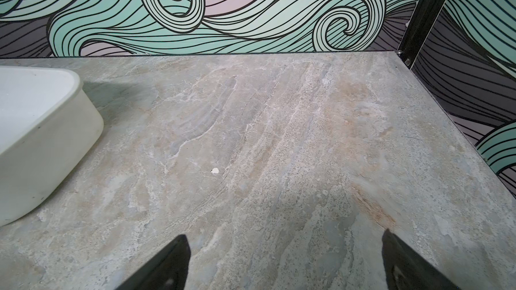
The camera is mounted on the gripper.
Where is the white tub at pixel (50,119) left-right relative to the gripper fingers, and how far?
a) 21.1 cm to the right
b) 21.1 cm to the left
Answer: b) 21.1 cm to the left
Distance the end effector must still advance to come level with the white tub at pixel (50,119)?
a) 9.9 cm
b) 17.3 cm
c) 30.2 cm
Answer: a) 9.9 cm
